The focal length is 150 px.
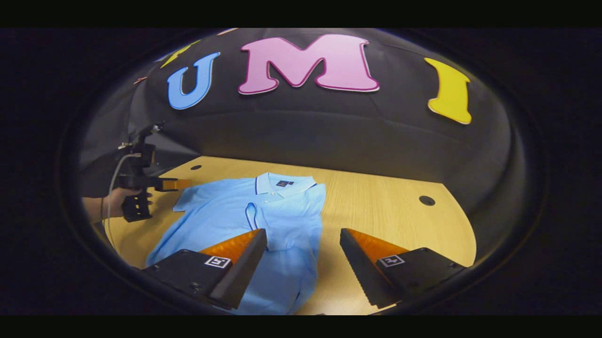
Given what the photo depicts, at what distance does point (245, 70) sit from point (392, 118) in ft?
1.48

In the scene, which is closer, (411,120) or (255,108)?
(411,120)

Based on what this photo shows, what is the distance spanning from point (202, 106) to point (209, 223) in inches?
19.35

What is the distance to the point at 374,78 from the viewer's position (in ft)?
0.89

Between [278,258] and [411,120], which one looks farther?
[411,120]

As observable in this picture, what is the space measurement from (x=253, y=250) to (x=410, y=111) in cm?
47.3

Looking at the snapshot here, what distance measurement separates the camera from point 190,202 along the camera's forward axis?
1.085ft

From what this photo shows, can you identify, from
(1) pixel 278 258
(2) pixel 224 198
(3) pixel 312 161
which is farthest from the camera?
(3) pixel 312 161

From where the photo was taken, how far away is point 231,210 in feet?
1.02

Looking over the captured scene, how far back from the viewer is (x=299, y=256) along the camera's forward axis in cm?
21.7

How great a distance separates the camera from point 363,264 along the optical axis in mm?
87

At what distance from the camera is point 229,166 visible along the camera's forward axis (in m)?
0.55

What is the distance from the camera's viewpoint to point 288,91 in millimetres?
355

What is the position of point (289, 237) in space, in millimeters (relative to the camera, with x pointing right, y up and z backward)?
(-22, -136, -254)

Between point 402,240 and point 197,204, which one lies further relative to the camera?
point 197,204

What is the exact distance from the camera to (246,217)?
298mm

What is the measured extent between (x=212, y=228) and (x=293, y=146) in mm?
364

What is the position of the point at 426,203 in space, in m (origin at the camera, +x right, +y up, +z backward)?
(0.382, -0.109, -0.334)

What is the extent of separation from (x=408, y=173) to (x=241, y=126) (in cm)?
62.5

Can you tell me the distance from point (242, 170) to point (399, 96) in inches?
22.48

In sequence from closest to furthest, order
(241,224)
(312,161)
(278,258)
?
(278,258), (241,224), (312,161)

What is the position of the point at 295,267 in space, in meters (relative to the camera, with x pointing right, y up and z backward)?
(-0.011, -0.174, -0.197)

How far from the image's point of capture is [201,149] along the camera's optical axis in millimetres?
589
